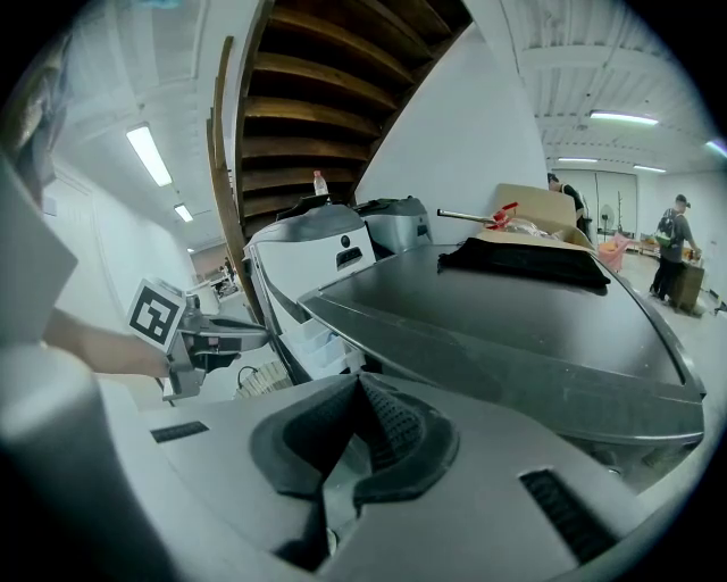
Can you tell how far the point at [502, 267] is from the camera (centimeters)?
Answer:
26.9 centimeters
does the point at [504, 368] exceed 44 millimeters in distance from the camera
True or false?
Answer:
true
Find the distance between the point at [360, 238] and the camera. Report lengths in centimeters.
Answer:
77.6 centimeters
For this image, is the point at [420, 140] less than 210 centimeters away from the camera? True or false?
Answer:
true
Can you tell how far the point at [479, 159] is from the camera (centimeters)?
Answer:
93.4 centimeters
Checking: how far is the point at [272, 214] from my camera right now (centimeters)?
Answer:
147.5 centimeters
